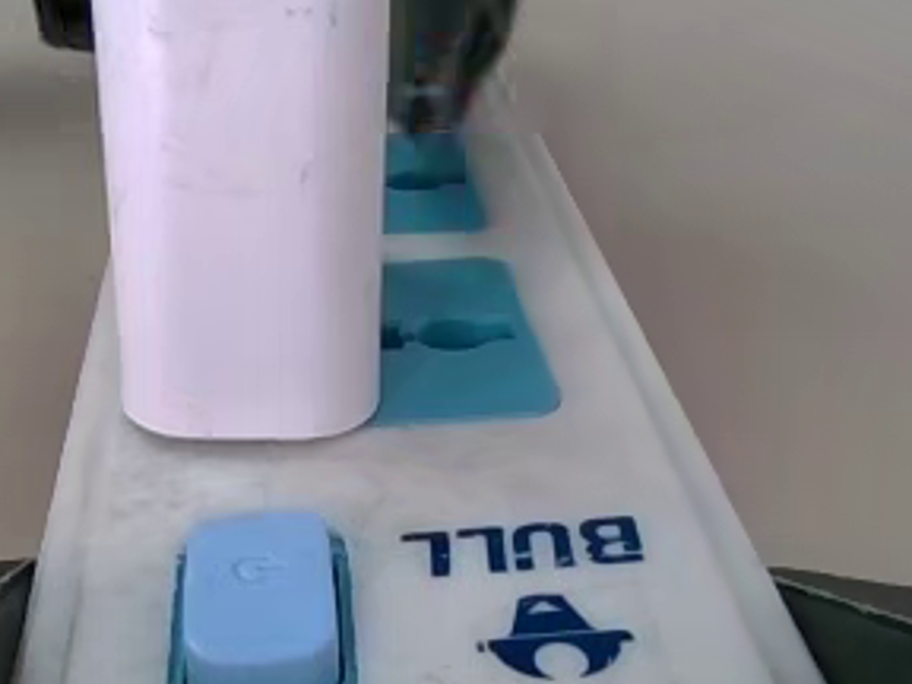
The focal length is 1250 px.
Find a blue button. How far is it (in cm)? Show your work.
Location: (254, 606)
Endpoints: (182, 611), (337, 611)
Apparent size = 337 - 182 = 155 px
Real size ~ 1.0 cm
Depth = focal length * real size / apparent size = 1250 * 1.0 / 155 = 8.1 cm
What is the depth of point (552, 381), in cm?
11.3
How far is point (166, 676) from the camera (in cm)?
8.4
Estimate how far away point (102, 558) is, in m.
0.10
